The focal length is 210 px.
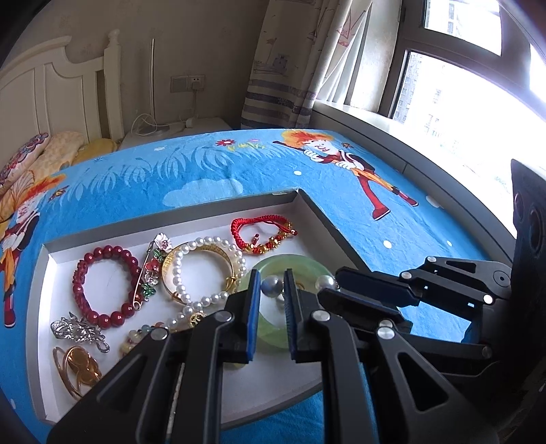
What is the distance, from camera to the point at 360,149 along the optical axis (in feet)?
1.574

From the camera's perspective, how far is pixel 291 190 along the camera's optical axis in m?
0.222

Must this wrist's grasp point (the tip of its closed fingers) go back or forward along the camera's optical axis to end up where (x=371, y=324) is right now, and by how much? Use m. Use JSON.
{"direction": "back", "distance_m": 0.036}

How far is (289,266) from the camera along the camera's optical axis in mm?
170

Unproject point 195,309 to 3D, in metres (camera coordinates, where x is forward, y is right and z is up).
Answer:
(0.132, -0.054, -0.059)

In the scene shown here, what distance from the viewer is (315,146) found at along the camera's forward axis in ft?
1.406

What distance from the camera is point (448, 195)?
12.92 inches

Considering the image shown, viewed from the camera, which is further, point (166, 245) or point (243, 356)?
point (166, 245)

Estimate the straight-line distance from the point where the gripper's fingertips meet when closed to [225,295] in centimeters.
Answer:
4.1

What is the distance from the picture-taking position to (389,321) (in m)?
0.087

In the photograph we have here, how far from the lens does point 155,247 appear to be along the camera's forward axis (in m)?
0.160

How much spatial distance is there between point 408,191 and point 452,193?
4.45 inches

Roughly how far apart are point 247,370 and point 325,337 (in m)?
0.082

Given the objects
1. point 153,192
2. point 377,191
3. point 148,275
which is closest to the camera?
point 148,275

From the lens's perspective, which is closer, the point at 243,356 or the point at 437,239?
the point at 243,356

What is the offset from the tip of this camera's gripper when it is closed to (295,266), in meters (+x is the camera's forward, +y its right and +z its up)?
(0.040, 0.019, 0.000)

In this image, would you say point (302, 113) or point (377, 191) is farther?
point (302, 113)

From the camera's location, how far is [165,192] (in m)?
0.242

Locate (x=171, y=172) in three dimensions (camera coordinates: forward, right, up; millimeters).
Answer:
(278, -149, 76)

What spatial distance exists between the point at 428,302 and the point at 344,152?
0.393 metres

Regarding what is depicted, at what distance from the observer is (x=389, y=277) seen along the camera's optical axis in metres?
0.119

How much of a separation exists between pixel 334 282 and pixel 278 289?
0.038m

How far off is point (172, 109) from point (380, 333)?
115.2 centimetres

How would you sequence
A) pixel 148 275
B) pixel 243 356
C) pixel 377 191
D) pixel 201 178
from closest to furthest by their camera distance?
pixel 243 356 < pixel 148 275 < pixel 201 178 < pixel 377 191

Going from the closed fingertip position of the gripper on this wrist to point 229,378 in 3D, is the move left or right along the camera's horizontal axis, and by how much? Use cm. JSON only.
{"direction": "left", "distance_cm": 2.8}

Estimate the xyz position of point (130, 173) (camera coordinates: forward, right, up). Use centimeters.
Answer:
(26.7, -22.1, 8.0)

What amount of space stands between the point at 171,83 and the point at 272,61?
506mm
